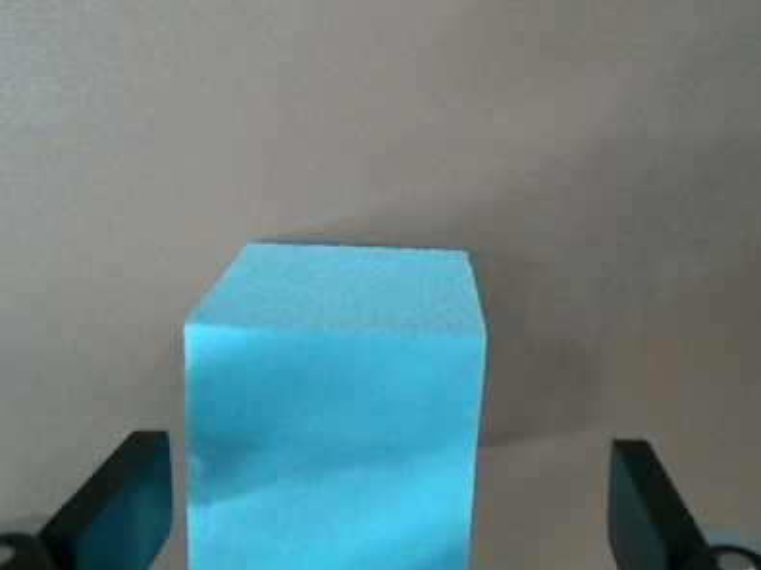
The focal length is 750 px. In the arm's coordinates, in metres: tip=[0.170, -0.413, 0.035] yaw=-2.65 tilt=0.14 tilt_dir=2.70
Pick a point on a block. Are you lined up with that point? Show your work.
Block: pixel (338, 418)
Spot straight below the gripper: (390, 475)
Gap right in the image: about -0.010 m
Gap up in the image: about 0.022 m
Image right, in the arm's axes = (cos(yaw), sin(yaw)) = (cos(-2.65), sin(-2.65)) = (-0.882, -0.472)
Image up, in the arm's axes = (-sin(yaw), cos(yaw)) = (0.472, -0.882)
Move = gap right * image right + gap up * image up = -0.010 * (-0.882, -0.472) + 0.022 * (0.472, -0.882) = (0.019, -0.015) m
New position = tip + move = (0.170, -0.413) + (0.019, -0.015) = (0.189, -0.428) m
Length of the move = sqrt(0.019^2 + (-0.015)^2) = 0.024 m
Lined up (within 0.02 m)? 0.024 >= 0.02, so no
